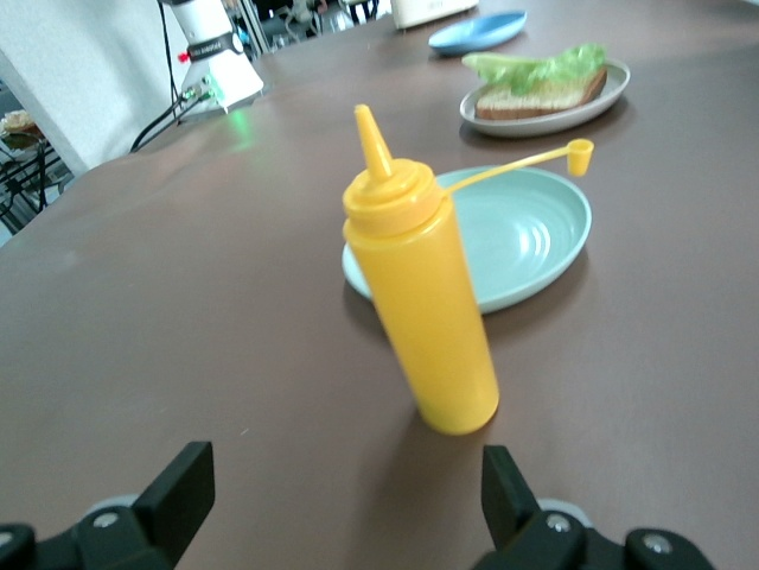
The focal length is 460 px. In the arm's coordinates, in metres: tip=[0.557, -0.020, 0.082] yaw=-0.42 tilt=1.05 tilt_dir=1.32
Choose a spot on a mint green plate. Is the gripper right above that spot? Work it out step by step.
Mint green plate: pixel (523, 219)
Going straight down, the gripper lands at: (413, 552)
Gap right in the image ≈ 0.115 m
Gap up in the image ≈ 0.248 m
Image right, in the arm's axes = (cos(yaw), sin(yaw)) = (cos(-0.42), sin(-0.42)) = (0.913, -0.408)
Image up, in the arm's axes = (-sin(yaw), cos(yaw)) = (0.408, 0.913)
Move = gap right * image right + gap up * image up = 0.115 * (0.913, -0.408) + 0.248 * (0.408, 0.913) = (0.206, 0.180) m
Target = tip + move = (0.557, -0.020) + (0.206, 0.180) = (0.763, 0.160) m
Distance to move = sqrt(0.206^2 + 0.180^2) = 0.274 m
Lined up (within 0.02 m)? 0.274 >= 0.02, so no
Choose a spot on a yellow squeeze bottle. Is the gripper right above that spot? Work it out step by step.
Yellow squeeze bottle: pixel (401, 234)
Going straight down, the gripper lands at: (413, 552)
Gap right in the image ≈ 0.034 m (as if seen from straight overhead; perspective puts the point's pixel left of the landing spot)
Gap up in the image ≈ 0.056 m
Image right, in the arm's axes = (cos(yaw), sin(yaw)) = (cos(-0.42), sin(-0.42)) = (0.913, -0.408)
Image up, in the arm's axes = (-sin(yaw), cos(yaw)) = (0.408, 0.913)
Move = gap right * image right + gap up * image up = 0.034 * (0.913, -0.408) + 0.056 * (0.408, 0.913) = (0.054, 0.037) m
Target = tip + move = (0.557, -0.020) + (0.054, 0.037) = (0.611, 0.017) m
Distance to move = sqrt(0.054^2 + 0.037^2) = 0.065 m
Lined up (within 0.02 m)? 0.065 >= 0.02, so no
